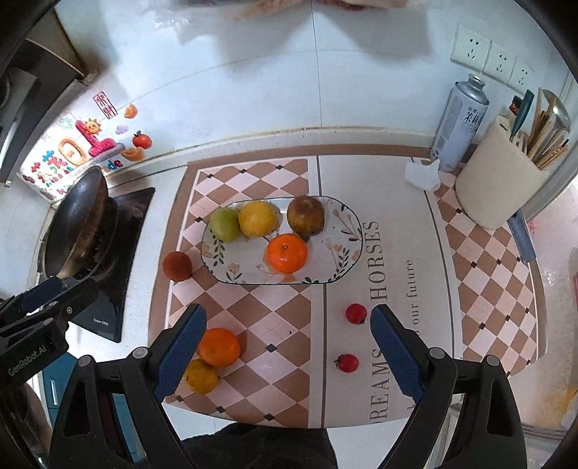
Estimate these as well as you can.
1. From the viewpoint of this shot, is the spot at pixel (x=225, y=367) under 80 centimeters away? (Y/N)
Y.
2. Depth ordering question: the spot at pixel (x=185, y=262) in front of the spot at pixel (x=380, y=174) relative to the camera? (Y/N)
Y.
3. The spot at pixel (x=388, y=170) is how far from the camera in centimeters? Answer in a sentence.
Seen from the camera, the spot at pixel (x=388, y=170) lies at a depth of 43.3 centimeters.
